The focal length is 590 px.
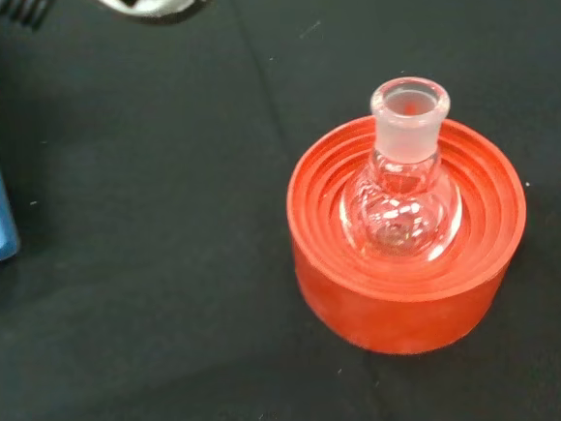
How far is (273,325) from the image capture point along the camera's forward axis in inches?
10.46

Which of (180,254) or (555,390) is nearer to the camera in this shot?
(555,390)

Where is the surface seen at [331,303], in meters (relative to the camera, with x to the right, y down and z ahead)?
(0.021, 0.038, 0.239)

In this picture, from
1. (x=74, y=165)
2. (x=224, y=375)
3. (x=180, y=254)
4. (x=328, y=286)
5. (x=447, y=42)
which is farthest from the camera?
(x=447, y=42)

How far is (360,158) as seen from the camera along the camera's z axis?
0.859ft

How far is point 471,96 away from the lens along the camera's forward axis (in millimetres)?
340

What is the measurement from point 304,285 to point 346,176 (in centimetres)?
5.2

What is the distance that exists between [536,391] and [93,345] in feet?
0.621

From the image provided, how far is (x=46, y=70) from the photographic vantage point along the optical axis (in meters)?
0.384

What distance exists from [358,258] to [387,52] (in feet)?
0.581

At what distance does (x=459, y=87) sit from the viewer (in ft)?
1.131

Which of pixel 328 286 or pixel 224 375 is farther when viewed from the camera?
pixel 224 375

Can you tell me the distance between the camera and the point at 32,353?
10.54 inches

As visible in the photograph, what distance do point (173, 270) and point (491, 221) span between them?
147 millimetres

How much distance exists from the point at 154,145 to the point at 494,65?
0.206 meters

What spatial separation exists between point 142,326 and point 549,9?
1.034ft

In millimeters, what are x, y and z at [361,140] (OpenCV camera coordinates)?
(36, -31, 261)

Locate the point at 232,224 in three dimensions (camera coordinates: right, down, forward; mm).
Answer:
(-24, 7, 301)

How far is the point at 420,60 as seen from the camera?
1.184 ft

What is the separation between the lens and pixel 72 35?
0.404 m

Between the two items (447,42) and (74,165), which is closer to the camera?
(74,165)

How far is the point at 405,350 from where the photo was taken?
0.818 ft

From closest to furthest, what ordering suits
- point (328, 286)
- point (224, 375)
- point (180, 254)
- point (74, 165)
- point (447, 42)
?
point (328, 286)
point (224, 375)
point (180, 254)
point (74, 165)
point (447, 42)
